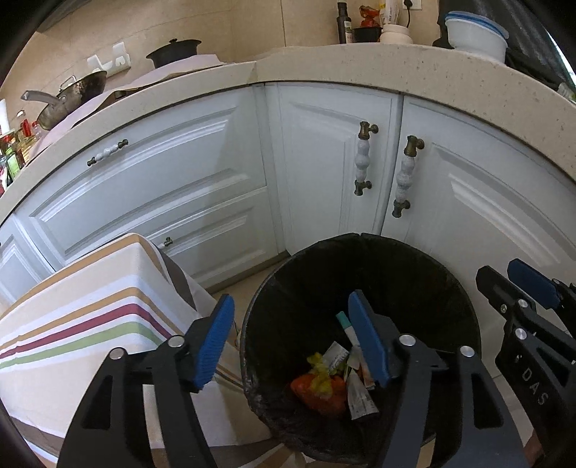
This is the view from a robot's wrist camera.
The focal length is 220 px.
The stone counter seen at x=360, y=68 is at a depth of 205 millimeters.
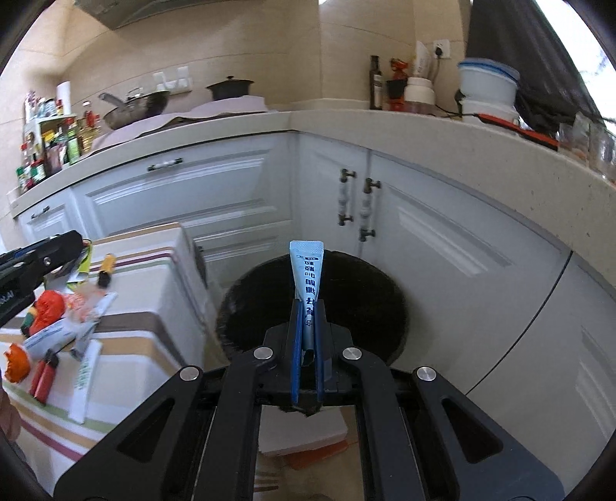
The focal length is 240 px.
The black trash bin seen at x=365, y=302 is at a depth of 405 millimeters.
